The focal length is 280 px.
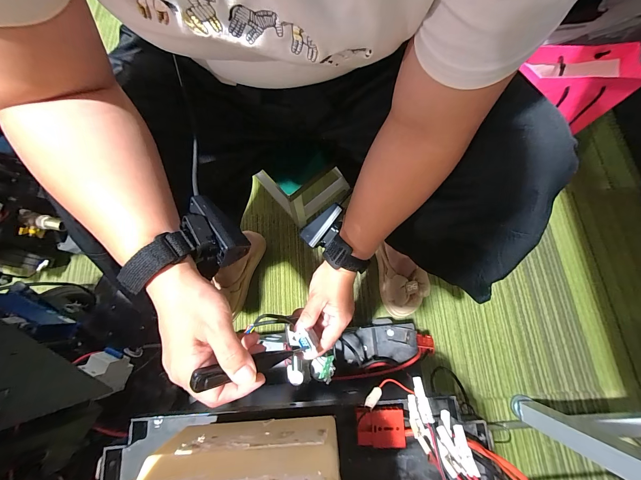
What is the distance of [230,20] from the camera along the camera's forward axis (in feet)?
0.57

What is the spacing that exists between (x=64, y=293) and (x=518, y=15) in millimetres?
935

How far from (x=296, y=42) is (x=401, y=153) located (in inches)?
5.30

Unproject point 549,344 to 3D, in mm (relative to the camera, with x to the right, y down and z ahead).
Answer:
(576, 262, 693)

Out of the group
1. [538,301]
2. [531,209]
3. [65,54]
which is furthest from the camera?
[538,301]

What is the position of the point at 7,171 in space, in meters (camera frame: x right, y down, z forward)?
(-0.711, -0.155, 0.625)

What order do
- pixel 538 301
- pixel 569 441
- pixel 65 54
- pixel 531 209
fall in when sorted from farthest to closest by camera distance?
pixel 538 301
pixel 569 441
pixel 531 209
pixel 65 54

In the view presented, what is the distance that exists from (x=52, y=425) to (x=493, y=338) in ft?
2.73

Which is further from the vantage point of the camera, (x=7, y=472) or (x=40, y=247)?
(x=40, y=247)

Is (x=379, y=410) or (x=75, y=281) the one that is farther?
(x=75, y=281)

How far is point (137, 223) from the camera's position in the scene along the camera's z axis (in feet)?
0.74

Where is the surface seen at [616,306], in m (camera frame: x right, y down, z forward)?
(0.785, 0.178, 0.732)

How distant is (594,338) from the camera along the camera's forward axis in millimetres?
698

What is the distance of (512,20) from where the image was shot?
155 mm

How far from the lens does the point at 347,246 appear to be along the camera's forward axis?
1.094 ft

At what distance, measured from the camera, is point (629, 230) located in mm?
775

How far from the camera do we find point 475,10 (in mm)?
158

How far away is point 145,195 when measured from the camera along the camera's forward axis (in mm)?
232

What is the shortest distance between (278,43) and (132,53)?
24.8cm

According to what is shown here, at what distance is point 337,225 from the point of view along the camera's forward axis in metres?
0.36

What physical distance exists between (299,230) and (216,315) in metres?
0.56

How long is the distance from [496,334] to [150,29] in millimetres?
842

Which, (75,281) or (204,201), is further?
(75,281)
